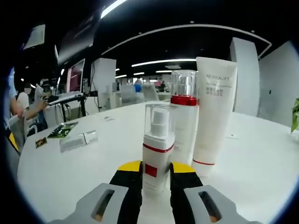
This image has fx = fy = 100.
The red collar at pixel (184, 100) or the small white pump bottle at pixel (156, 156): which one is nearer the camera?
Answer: It's the small white pump bottle.
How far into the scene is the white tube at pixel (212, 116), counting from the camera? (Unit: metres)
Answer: It's 0.11 m away.
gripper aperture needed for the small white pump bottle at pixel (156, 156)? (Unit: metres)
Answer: Maybe 0.03 m.
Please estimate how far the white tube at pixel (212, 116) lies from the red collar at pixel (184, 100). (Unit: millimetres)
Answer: Estimated: 43 mm.
